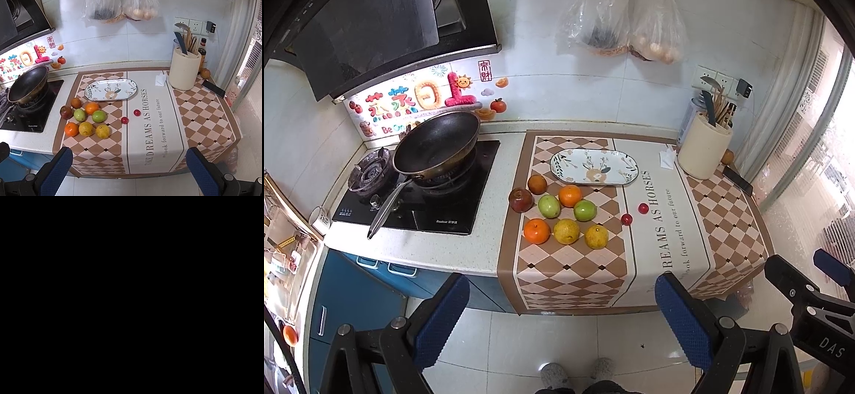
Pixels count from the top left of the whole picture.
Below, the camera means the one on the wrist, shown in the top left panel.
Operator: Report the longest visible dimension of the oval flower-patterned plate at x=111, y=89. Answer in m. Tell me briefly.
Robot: Taking its longest dimension, the oval flower-patterned plate at x=111, y=89 measures about 0.290 m.
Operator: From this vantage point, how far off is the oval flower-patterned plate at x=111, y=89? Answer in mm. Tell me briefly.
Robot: From the lens, the oval flower-patterned plate at x=111, y=89 is about 739 mm away.
